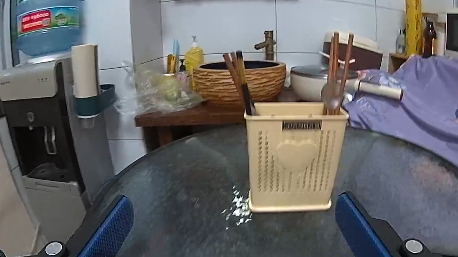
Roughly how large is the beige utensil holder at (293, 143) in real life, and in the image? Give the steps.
True size ≈ 17.1 cm
Opposite edges: (296, 102), (296, 210)
Size in pixels = 210 − 102 = 108 px
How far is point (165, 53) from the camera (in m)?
1.271
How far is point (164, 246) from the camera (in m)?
0.309
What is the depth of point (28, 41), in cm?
61.2
